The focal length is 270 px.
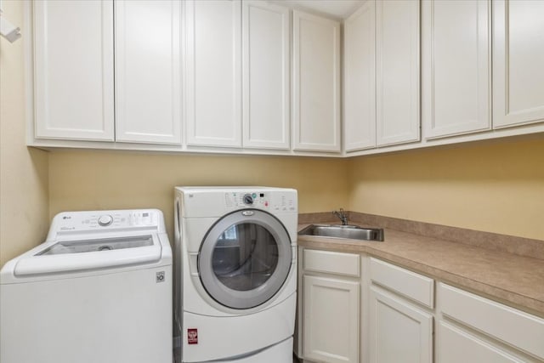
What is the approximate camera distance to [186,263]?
1422 millimetres

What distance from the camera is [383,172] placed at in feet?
7.35

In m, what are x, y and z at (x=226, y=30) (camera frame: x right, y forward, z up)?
(-0.31, 1.79, 1.01)

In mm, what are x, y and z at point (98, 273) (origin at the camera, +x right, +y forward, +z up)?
(-728, 1121, -385)

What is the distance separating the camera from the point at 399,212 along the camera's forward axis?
2.09 meters

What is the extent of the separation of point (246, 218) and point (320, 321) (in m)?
0.87

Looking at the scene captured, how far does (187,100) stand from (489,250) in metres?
1.99

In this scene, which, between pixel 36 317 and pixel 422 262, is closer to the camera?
pixel 36 317

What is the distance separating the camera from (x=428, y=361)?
1.24 meters

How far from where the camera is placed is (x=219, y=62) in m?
1.78

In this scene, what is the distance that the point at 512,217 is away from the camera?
145 cm

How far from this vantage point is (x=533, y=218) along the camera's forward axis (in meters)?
1.37

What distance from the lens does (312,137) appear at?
2076mm

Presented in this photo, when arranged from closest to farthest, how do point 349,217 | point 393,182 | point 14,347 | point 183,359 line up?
point 14,347
point 183,359
point 393,182
point 349,217

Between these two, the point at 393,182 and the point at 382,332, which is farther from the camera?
the point at 393,182

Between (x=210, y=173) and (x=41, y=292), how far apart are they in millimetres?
1253

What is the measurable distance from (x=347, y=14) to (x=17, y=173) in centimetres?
236

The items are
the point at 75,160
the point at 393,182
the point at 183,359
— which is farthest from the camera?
the point at 393,182

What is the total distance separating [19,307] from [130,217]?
0.71 meters

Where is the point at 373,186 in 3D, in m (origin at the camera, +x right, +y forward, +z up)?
(0.89, 2.33, -0.04)

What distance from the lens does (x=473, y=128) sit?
50.8 inches

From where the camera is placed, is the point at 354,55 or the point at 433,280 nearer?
the point at 433,280

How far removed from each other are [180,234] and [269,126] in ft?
3.13
